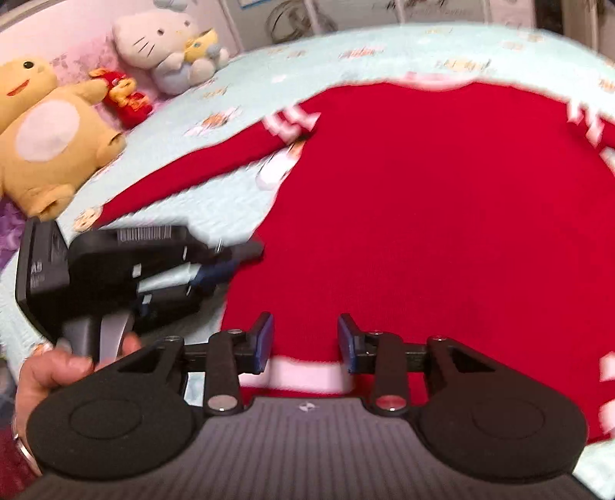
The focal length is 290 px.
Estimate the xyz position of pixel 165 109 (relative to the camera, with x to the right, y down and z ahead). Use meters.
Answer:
(-0.572, -0.562, 0.932)

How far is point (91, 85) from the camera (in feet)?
2.17

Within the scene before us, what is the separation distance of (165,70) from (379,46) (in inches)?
37.67

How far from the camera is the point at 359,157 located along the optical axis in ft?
1.03

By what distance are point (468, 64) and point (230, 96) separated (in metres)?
0.64

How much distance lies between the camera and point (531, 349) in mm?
137

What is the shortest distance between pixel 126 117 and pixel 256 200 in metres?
1.08

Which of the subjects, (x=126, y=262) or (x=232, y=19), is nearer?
(x=126, y=262)

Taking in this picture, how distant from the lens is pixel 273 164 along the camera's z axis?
14.84 inches

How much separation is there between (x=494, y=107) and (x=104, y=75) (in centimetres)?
140.0

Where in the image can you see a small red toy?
[128, 100]

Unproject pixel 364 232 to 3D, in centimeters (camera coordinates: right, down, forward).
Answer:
(4.6, -1.7, 24.0)

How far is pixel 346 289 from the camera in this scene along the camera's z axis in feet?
0.68

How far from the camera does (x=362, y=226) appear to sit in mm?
244

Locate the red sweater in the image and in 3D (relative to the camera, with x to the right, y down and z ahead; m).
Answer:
[441,215], at (0.114, -0.032, 0.229)

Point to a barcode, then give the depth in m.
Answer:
(143, 231), 0.167 m

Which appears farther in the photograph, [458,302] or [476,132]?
[476,132]

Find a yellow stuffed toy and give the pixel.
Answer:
(46, 130)

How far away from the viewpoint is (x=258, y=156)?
0.39 metres

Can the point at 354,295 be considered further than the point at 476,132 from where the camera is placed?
No

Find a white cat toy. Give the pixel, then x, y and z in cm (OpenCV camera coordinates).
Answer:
(165, 50), at (-65.7, -91.8, 94.9)

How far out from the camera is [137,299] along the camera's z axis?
0.19 m
